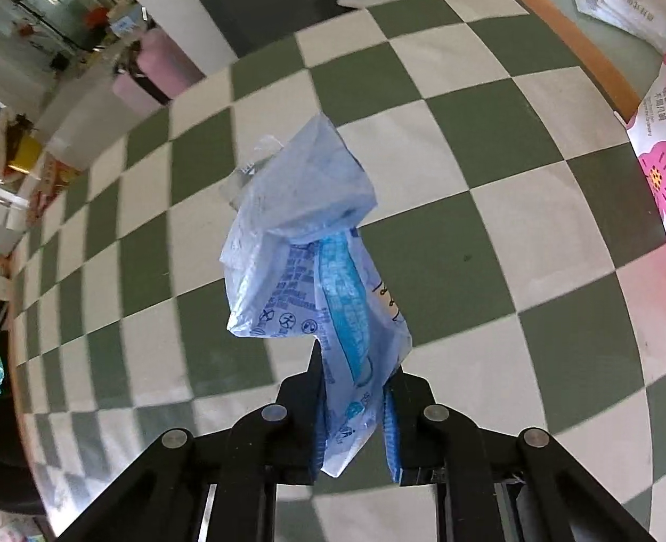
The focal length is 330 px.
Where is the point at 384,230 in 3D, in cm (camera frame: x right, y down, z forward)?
(3.0, -2.4, 19.0)

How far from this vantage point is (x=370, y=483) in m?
0.16

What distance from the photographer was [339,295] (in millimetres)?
82

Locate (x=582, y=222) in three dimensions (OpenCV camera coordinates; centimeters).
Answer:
(15.0, -2.9, 15.5)

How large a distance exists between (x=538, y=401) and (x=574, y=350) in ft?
0.12

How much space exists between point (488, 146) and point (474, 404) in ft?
0.51

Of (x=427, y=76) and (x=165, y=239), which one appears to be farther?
(x=165, y=239)

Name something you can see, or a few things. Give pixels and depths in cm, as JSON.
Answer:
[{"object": "pale blue plastic wrapper", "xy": [308, 265], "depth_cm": 8.5}]

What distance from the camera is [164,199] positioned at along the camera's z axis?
246 mm

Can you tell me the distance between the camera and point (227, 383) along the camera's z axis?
19.6 centimetres

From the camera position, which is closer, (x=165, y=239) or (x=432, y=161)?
(x=432, y=161)

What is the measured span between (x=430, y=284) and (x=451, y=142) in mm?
92

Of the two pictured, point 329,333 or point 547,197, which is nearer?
point 329,333

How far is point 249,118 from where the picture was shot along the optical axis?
0.24 m

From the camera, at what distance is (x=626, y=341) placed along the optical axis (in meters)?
0.13

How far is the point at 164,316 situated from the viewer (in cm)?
22.2

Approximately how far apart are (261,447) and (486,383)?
13.7 centimetres

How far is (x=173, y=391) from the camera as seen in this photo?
8.07 inches
